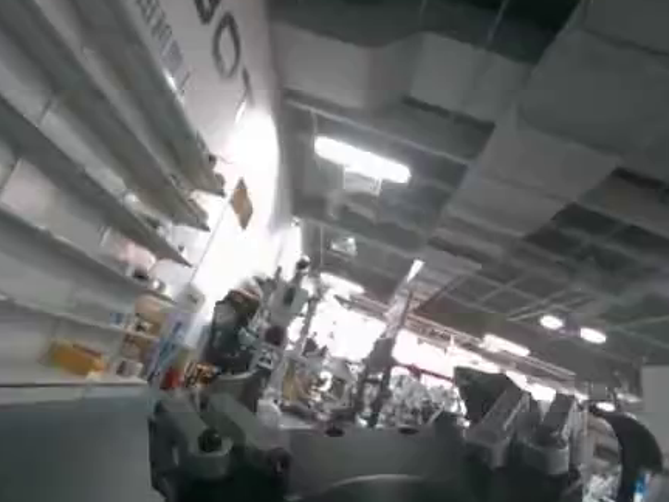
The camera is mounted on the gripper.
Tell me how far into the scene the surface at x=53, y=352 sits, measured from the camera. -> about 309.3 cm
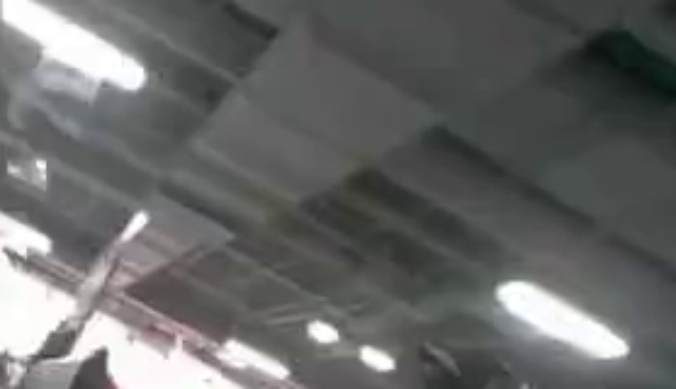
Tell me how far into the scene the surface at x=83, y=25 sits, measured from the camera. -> about 634.6 cm
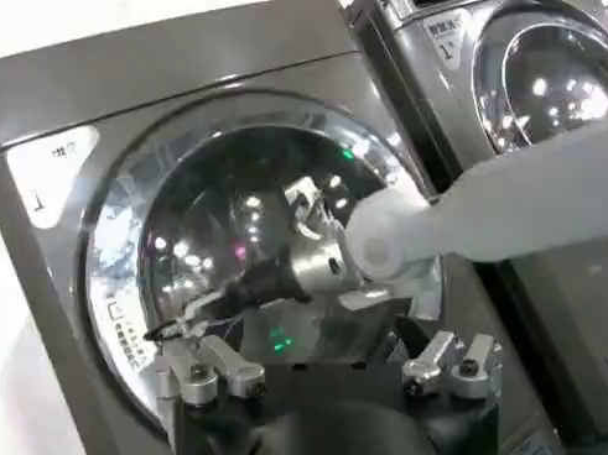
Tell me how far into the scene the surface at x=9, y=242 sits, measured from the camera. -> about 56.0 cm
